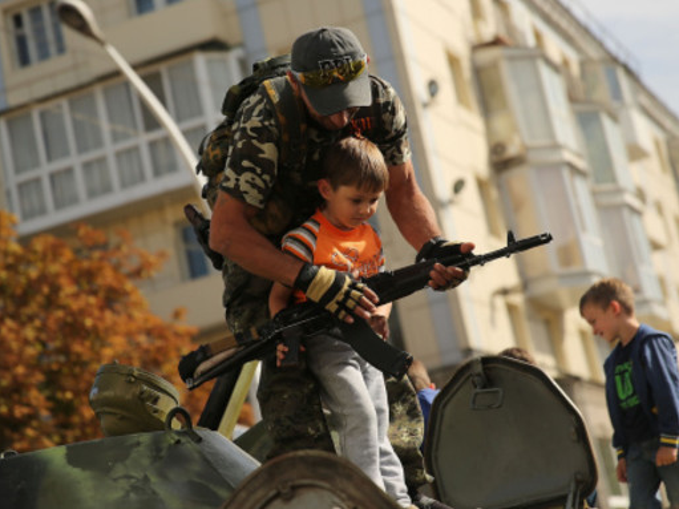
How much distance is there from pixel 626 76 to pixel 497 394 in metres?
63.8

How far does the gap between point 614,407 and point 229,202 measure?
17.1 ft

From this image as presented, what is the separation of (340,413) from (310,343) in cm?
31

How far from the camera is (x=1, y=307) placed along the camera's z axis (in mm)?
39128

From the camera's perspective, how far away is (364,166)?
304 inches

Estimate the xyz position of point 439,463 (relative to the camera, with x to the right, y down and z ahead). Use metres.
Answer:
(0.37, 0.78, 8.68)

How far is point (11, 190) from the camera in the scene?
50.4 meters

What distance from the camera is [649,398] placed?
12.4 m

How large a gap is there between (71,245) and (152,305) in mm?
2352

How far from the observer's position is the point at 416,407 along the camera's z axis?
27.5 feet

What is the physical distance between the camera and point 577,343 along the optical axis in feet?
185

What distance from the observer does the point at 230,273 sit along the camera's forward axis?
342 inches

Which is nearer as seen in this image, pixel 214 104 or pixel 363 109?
pixel 363 109

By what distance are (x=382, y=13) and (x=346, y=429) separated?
4013 cm

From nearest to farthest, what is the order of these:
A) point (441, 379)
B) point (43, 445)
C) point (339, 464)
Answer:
point (339, 464)
point (43, 445)
point (441, 379)

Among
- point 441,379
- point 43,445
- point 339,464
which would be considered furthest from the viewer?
point 441,379

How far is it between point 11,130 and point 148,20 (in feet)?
13.5

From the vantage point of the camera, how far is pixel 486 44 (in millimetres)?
53359

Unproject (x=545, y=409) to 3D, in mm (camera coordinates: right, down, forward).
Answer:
(733, 553, 8264)

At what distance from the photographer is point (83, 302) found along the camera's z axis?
38365mm

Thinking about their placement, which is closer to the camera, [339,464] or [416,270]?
[339,464]

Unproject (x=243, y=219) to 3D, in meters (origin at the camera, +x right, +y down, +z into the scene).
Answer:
(-0.33, -0.12, 8.00)
